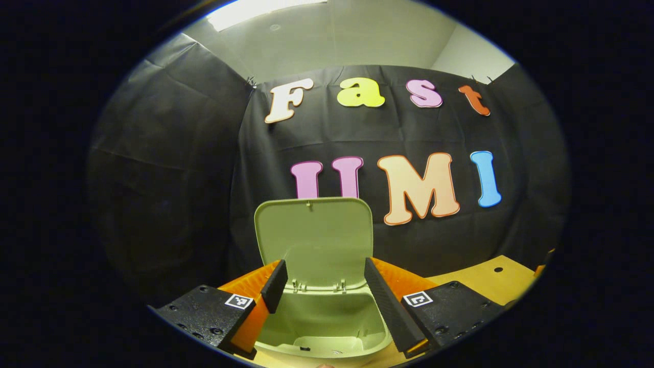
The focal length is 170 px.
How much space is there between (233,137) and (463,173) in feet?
3.595

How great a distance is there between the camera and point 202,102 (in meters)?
0.447

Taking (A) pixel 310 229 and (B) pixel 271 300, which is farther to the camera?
(A) pixel 310 229

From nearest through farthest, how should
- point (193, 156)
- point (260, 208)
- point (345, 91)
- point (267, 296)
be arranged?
point (267, 296)
point (260, 208)
point (193, 156)
point (345, 91)

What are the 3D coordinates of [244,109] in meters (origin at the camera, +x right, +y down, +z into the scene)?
(-0.474, -0.511, 0.759)

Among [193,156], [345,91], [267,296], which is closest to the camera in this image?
[267,296]

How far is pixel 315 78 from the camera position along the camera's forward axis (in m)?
0.720

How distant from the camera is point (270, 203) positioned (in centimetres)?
24.3

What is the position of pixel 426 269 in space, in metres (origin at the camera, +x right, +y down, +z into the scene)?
(0.453, 0.423, 0.544)

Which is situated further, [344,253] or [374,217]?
[374,217]

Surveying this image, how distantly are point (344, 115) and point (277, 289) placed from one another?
0.728 metres

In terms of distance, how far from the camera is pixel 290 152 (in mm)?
695

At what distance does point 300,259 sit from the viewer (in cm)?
25.2

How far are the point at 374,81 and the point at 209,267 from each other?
1.265 metres

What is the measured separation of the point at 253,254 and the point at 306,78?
3.679 feet

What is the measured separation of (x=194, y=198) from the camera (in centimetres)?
47.0

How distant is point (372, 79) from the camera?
0.649m

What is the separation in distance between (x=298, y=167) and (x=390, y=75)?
29.54 inches

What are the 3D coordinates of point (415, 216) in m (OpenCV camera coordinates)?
(0.345, 0.133, 0.560)

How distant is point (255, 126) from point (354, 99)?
1.726 feet

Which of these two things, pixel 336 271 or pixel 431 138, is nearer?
pixel 336 271

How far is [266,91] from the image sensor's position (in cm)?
77.4

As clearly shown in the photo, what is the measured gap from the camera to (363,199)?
61.0 cm
